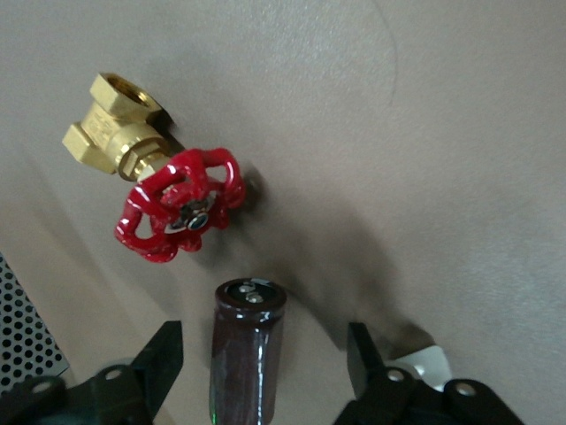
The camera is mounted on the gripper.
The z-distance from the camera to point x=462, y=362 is 14.6 cm.
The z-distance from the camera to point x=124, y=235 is 11.2 cm.
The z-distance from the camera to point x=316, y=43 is 13.2 cm.
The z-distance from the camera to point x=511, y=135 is 12.5 cm.
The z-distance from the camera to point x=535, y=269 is 13.2 cm.
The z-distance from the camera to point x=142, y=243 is 11.5 cm.
